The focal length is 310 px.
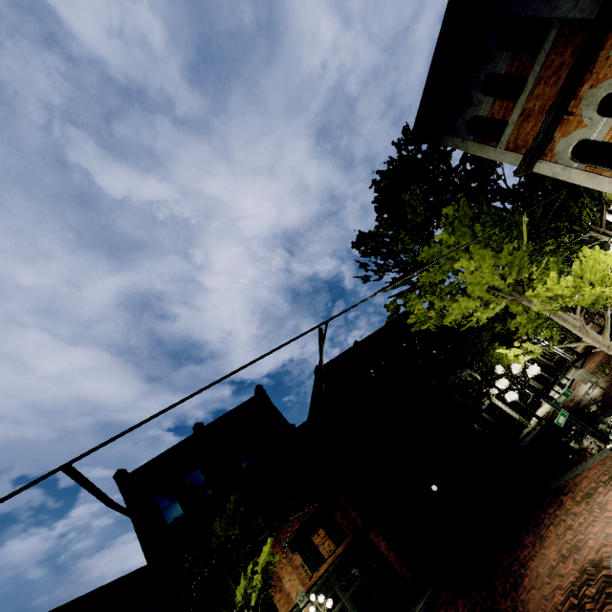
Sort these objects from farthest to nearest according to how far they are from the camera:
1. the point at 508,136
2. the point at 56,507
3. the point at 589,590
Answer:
1. the point at 56,507
2. the point at 508,136
3. the point at 589,590

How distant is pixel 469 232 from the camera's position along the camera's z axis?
9055mm

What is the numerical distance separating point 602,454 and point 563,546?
378cm

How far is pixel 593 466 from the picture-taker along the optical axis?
10.1 meters

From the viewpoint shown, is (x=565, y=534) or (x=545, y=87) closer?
(x=545, y=87)

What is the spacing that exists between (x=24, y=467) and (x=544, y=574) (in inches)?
4223

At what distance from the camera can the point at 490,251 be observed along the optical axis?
8.77 meters

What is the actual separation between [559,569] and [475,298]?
716 cm

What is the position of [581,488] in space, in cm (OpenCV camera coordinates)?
(879, 580, 975)

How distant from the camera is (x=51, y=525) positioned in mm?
74375

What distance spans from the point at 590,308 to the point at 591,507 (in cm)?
573

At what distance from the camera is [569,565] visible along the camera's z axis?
7.52m

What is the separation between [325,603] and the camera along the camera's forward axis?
537 inches

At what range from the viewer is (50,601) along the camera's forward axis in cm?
6688

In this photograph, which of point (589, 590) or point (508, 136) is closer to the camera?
point (589, 590)

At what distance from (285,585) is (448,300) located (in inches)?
662

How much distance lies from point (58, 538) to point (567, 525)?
10626 cm

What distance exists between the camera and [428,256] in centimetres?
965

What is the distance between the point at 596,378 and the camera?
17.9m

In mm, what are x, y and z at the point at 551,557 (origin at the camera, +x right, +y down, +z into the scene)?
(6757, 6941, 8430)

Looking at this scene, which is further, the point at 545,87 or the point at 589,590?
the point at 545,87

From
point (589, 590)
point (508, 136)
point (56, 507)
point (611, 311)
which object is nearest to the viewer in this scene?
point (589, 590)

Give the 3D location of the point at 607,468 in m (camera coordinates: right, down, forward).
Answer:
(9.14, 4.91, 9.27)
